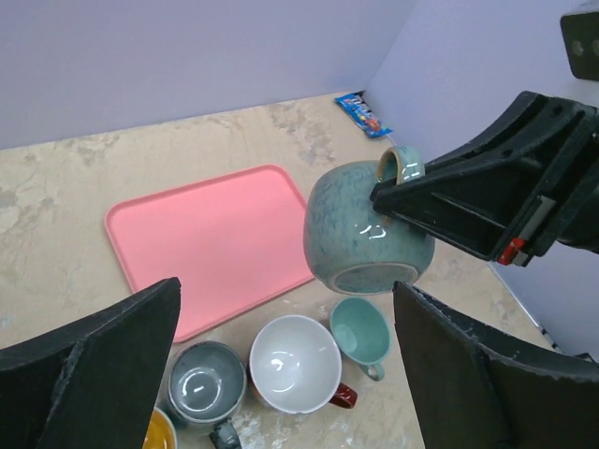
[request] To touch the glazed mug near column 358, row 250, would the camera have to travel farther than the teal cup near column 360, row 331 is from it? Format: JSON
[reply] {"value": "no"}
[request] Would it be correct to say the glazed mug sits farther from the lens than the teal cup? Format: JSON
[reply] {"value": "no"}
